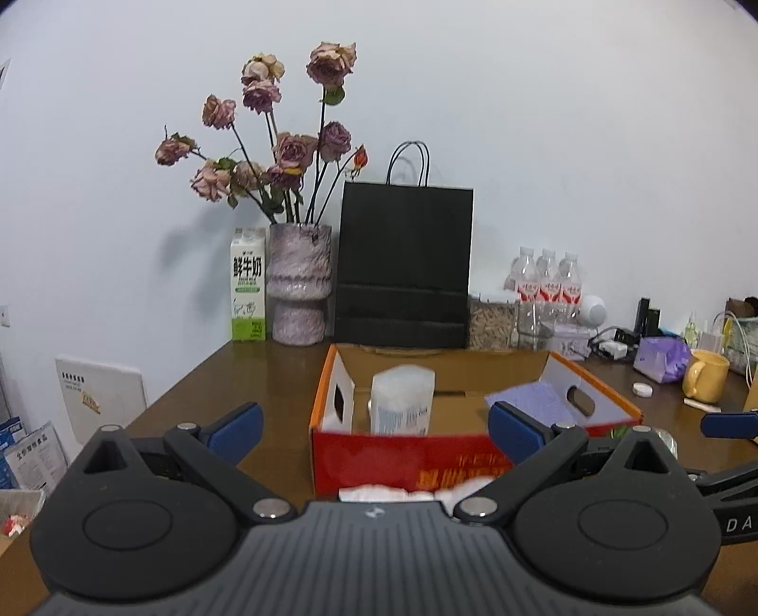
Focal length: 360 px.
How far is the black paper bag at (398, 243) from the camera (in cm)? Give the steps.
Real size ~ 24.9 cm
Edge pixels: (339, 241), (470, 247)
Apparent size = sqrt((470 - 339)**2 + (247 - 241)**2) = 131 px
Distance = focal length * real size / apparent size = 360 * 24.9 / 131 = 68.4 cm
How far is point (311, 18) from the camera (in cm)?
63.7
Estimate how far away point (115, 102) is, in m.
0.66
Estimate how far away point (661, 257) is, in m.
0.76
